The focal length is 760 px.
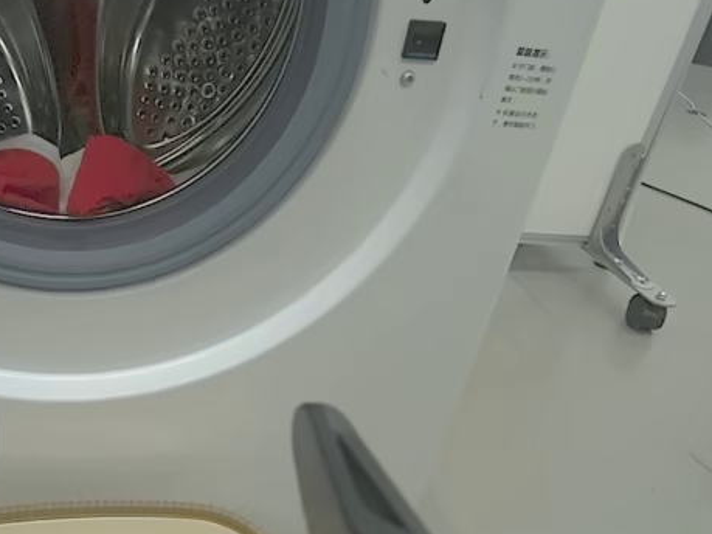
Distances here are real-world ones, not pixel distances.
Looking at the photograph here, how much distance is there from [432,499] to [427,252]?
0.375 m

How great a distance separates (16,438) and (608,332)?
3.041ft

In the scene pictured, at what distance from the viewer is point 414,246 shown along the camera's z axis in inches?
19.04

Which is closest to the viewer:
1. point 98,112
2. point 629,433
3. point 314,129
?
point 314,129

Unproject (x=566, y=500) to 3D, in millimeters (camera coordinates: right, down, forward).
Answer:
(211, 243, 829)

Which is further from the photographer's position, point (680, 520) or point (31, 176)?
point (680, 520)

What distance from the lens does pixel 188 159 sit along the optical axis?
49.5cm

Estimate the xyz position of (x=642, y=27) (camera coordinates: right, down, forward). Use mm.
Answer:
(359, -305, 1139)

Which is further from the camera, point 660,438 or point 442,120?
point 660,438

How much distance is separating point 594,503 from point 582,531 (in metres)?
0.053

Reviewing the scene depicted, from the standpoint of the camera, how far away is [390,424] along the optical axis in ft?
1.809

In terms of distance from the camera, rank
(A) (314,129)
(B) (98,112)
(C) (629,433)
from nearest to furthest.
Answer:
(A) (314,129) → (B) (98,112) → (C) (629,433)

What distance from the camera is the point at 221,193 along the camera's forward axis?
448 mm

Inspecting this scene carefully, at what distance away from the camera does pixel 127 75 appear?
0.703 meters

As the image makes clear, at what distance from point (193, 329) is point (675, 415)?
0.750m

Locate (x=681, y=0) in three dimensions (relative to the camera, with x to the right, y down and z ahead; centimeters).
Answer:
(40.3, -33.5, 113.7)

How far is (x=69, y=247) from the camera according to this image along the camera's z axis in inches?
16.81

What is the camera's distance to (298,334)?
483 millimetres

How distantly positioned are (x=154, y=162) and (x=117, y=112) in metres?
0.237

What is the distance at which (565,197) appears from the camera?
1251 mm

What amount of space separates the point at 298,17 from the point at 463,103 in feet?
0.336

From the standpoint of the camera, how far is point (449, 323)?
0.524m
